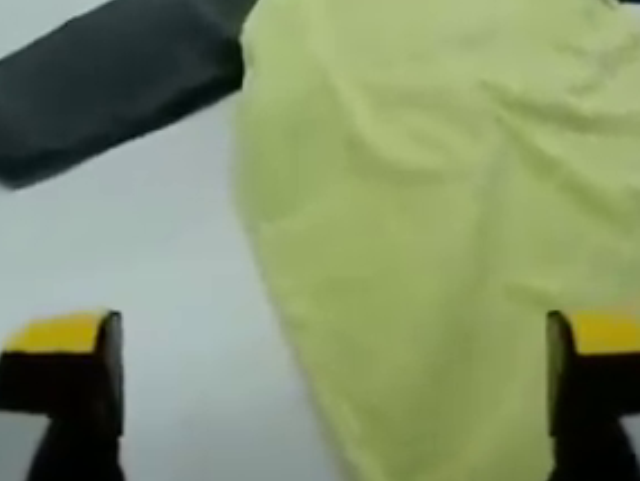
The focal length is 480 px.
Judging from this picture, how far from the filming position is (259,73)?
24.7 cm

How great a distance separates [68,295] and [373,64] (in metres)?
0.20

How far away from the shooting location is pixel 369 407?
170mm

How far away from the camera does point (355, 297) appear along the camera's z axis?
19.2cm

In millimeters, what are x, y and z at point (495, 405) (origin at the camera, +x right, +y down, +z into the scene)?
(66, 68, 169)

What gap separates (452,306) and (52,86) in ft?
0.80

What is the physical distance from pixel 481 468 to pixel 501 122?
179 mm

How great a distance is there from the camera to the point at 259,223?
20.8 centimetres

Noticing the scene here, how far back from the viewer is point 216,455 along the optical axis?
0.522 feet

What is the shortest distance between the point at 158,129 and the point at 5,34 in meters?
0.17

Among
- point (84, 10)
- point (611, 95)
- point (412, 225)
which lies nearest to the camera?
point (412, 225)

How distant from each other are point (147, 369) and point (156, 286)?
36 millimetres

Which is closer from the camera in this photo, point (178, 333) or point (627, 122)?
point (178, 333)

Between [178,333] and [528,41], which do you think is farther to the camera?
[528,41]

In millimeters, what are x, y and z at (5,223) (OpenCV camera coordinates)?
(-154, 1, 198)

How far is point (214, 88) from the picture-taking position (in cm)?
25.0

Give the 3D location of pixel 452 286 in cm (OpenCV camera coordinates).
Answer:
(5.5, 2.1, 19.5)

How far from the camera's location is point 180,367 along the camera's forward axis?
175 millimetres

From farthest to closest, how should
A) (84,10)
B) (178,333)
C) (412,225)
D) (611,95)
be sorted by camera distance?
(84,10)
(611,95)
(412,225)
(178,333)

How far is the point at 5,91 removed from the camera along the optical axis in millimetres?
224

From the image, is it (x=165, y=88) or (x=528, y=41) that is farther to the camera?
(x=528, y=41)

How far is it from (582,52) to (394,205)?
0.665 ft

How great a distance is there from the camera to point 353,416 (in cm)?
16.8
